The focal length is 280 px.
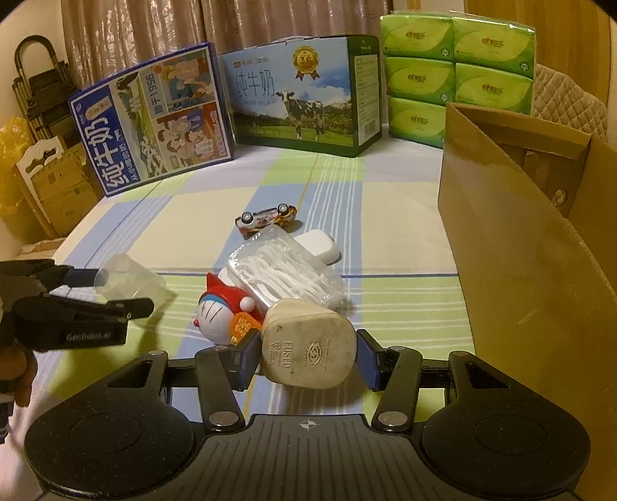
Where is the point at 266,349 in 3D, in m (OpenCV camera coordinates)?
(-0.018, 0.036, 0.122)

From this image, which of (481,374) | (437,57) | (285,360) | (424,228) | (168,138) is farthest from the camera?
(168,138)

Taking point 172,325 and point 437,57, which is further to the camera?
point 437,57

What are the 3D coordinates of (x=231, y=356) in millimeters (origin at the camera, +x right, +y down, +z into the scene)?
(-28, 33, 100)

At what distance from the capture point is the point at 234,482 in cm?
3.9

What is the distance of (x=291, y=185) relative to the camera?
1.267ft

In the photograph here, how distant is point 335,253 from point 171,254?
7.49 inches

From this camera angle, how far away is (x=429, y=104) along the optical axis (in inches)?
15.81

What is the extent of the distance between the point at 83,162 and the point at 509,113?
48.42 inches

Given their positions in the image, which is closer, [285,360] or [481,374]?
[481,374]

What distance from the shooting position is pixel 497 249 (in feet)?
0.487

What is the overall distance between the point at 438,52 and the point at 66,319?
1.808ft

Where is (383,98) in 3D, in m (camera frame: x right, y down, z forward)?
(0.147, -0.329, 0.480)

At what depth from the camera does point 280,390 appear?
18.2cm

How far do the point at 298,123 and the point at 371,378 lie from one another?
0.445 meters

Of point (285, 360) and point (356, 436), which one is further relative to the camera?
point (285, 360)

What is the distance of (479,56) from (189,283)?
19.62 inches

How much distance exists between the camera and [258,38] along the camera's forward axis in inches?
40.96

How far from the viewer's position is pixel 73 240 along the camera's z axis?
1.228 ft

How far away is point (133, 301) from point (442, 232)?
305 millimetres

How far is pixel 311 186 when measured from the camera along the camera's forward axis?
378mm

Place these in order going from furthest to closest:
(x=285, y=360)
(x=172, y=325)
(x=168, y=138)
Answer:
1. (x=168, y=138)
2. (x=172, y=325)
3. (x=285, y=360)

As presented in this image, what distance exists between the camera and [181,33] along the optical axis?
0.988 meters
